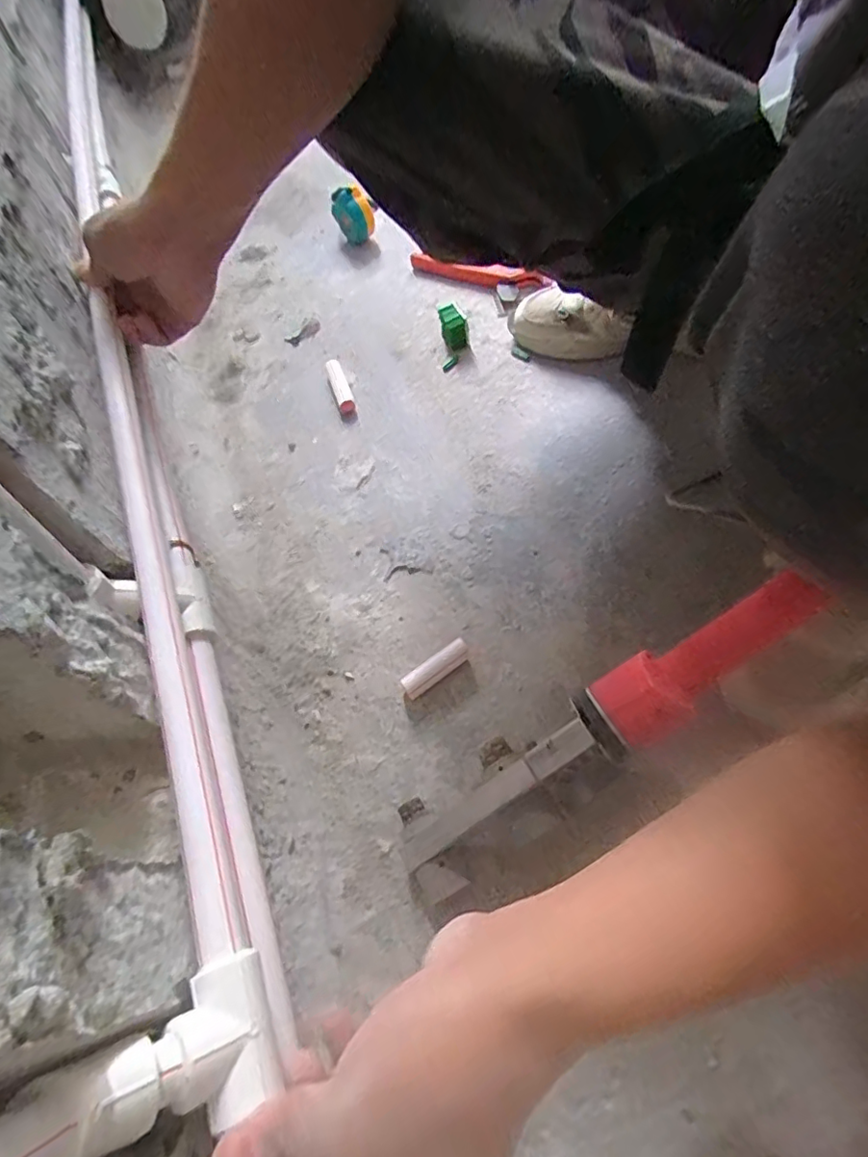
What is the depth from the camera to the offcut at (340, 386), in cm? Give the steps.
Edges: (329, 359), (349, 411)
Physical span across the line of sight ≈ 7.0 cm
Apparent span = √((349 - 329)² + (411 - 359)²) = 56 px
Focal length ≈ 550 px
Distance from the camera = focal length × physical span / apparent span = 550 × 7.0 / 56 = 68.8 cm
